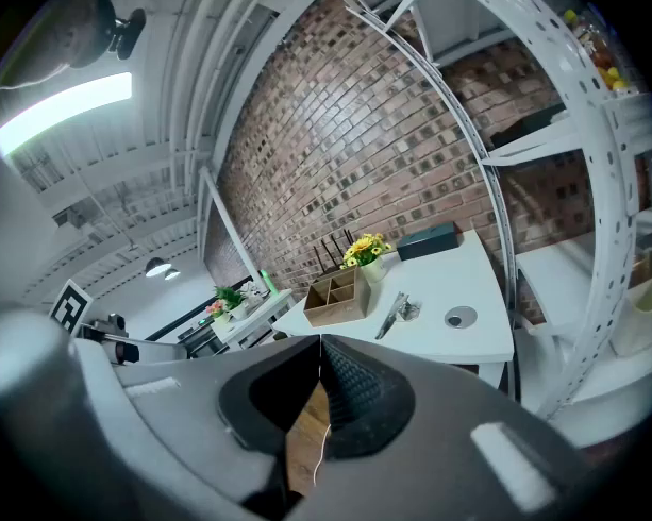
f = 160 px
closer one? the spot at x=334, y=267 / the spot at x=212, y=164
the spot at x=334, y=267
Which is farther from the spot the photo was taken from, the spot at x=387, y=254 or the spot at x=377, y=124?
the spot at x=387, y=254
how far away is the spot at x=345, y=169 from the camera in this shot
0.773 metres
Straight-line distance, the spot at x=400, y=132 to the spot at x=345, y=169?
0.327 metres
